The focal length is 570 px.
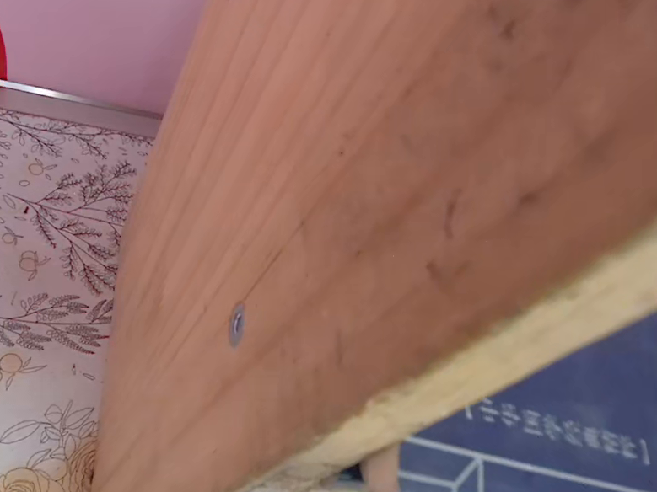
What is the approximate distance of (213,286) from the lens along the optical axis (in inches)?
6.20

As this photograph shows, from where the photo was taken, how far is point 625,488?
117 mm

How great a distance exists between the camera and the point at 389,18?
100mm

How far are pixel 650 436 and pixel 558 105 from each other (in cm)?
9.3

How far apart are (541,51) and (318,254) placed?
51 millimetres

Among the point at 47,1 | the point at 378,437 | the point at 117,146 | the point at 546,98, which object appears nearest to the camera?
the point at 546,98

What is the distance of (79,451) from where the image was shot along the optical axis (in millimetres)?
290

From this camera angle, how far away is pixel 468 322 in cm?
6.8

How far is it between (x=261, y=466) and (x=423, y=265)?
0.055 metres

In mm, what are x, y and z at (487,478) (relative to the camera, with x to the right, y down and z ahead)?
(27, 38, 103)

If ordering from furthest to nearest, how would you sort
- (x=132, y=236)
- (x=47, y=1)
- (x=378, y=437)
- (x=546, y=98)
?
1. (x=47, y=1)
2. (x=132, y=236)
3. (x=378, y=437)
4. (x=546, y=98)

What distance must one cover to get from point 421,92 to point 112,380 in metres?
0.253

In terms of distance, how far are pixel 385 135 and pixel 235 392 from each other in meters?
0.066

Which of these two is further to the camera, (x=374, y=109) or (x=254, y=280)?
(x=254, y=280)

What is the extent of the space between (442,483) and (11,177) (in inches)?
13.68

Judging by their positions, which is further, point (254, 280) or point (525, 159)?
point (254, 280)

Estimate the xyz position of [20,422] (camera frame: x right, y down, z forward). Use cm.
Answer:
(-16.5, 8.8, 28.1)

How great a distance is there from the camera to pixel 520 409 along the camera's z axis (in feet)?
0.373

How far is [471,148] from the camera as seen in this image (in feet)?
0.242

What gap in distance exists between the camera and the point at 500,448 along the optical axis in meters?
0.107

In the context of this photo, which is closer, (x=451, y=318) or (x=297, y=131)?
(x=451, y=318)

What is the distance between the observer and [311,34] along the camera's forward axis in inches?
5.16

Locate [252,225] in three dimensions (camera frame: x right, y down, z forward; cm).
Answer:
(-2.0, -0.4, 13.9)
